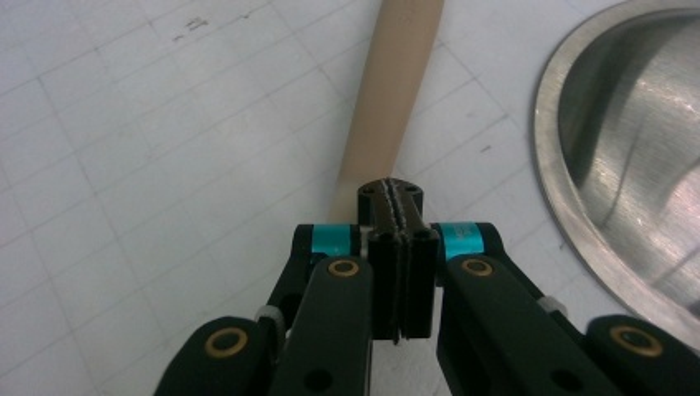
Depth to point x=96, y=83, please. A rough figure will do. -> 0.14 m
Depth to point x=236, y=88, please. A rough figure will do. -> 0.14 m
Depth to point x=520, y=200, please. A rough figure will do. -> 0.13 m
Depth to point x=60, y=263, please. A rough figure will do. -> 0.12 m
